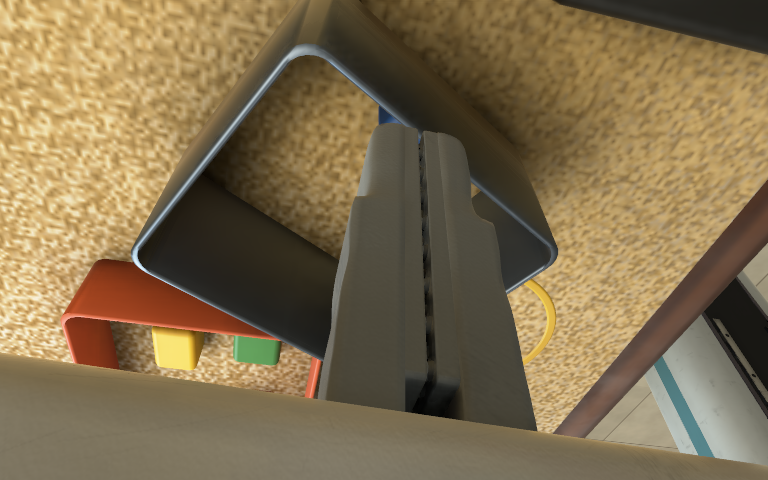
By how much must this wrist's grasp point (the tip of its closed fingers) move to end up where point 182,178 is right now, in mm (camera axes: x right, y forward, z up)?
(-81, 44, -8)

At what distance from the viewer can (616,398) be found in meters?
0.416

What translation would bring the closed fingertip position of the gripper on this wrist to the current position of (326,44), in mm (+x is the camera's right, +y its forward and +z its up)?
(-24, 8, 27)

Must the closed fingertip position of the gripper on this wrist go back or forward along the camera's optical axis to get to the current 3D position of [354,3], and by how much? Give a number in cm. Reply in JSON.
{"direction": "forward", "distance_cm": 5.6}

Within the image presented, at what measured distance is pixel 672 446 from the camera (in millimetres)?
2106

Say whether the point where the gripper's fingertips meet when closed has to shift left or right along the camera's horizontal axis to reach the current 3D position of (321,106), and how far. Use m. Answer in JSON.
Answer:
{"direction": "left", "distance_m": 0.036}

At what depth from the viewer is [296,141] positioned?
24.8 cm

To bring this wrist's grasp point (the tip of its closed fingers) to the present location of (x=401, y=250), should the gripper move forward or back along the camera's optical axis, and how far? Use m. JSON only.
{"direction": "back", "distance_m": 0.057}

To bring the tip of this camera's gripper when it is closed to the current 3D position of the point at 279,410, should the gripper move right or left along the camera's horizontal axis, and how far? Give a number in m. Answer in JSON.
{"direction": "left", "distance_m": 0.017}

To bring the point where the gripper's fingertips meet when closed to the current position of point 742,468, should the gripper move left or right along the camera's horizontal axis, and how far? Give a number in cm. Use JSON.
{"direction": "right", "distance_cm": 3.1}

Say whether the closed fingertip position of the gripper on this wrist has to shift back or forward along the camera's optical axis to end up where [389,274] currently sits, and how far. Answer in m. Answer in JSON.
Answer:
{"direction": "back", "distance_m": 0.062}

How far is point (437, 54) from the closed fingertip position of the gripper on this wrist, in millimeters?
95

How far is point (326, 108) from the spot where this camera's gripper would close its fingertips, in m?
0.105

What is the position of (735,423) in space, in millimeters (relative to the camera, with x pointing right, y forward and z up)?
(384, 558, -200)

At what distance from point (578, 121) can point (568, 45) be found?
38mm

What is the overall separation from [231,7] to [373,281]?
17.5 centimetres

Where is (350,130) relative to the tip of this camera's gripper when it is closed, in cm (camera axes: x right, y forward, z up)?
(-2.3, 10.2, 2.2)

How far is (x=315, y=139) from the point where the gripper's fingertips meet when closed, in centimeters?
11.4

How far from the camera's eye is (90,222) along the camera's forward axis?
0.917 ft

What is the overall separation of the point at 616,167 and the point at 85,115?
26.0 cm
